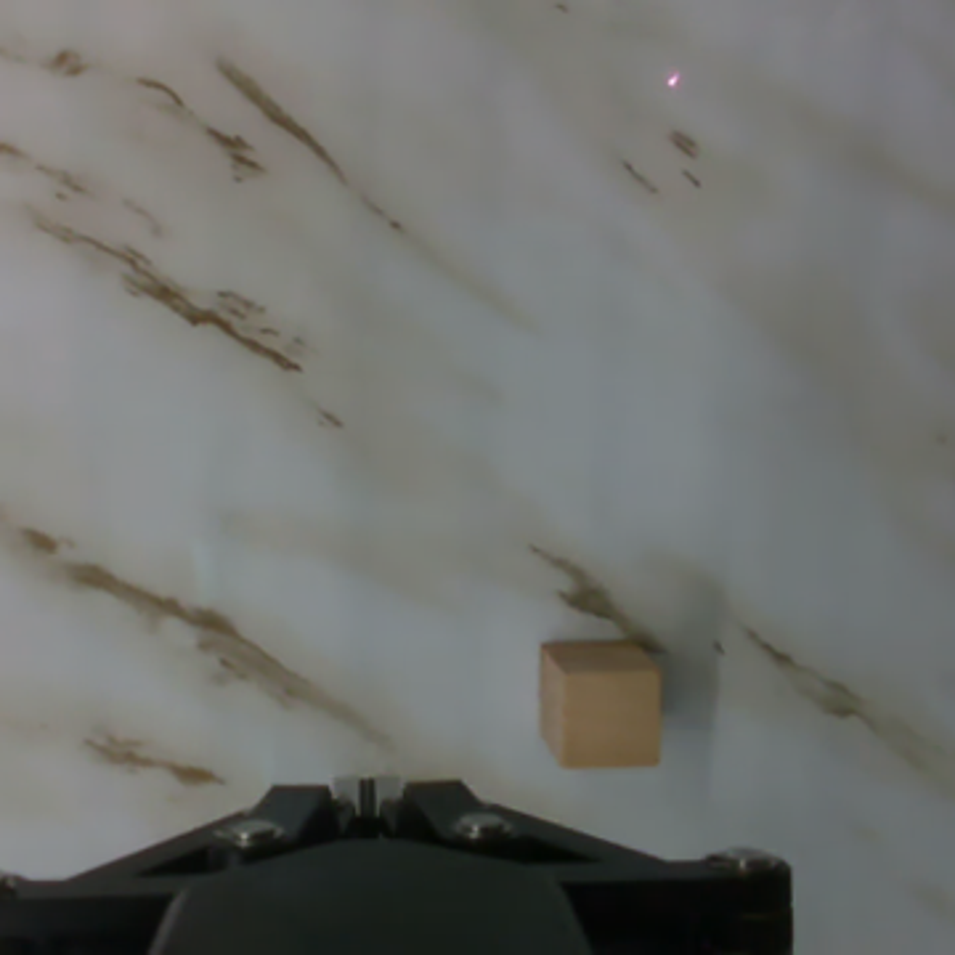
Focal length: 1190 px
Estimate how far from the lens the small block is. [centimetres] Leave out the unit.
36.2
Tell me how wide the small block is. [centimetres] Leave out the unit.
3.6
